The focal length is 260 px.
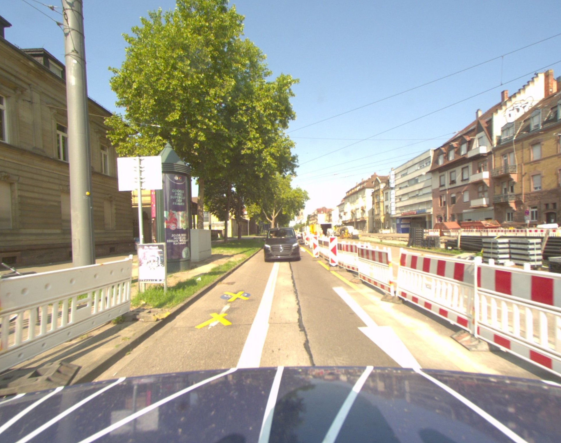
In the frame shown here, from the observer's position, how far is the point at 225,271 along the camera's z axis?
1073 cm

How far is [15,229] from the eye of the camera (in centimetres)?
1187

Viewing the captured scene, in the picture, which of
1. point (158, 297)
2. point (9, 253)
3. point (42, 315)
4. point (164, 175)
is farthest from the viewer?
point (9, 253)

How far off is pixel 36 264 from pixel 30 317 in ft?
44.4

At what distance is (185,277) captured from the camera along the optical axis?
1003 cm

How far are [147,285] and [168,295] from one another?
1.86ft

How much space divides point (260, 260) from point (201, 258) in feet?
11.7

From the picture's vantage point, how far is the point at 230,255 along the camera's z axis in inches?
711

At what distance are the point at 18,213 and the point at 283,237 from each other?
1299 centimetres

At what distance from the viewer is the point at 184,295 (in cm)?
657

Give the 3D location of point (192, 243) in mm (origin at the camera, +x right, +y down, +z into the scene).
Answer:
(-4675, 1125, 13386)

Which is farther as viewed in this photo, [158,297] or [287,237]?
[287,237]

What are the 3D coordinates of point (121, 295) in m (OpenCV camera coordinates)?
(-2.72, 1.24, 4.31)

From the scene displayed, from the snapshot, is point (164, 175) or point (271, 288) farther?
point (164, 175)

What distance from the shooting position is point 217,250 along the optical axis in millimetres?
20830

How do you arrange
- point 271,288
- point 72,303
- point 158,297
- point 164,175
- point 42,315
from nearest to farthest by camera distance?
point 42,315 < point 72,303 < point 158,297 < point 271,288 < point 164,175

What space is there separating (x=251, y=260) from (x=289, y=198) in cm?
5605

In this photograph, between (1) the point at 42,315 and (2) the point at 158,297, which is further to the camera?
(2) the point at 158,297

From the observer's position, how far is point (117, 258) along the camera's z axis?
1631cm

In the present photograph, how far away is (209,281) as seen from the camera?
856cm

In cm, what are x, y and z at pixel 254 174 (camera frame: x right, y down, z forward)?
(-239, -369, 2119)

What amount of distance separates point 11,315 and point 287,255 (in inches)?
432

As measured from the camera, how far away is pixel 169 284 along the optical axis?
8317mm
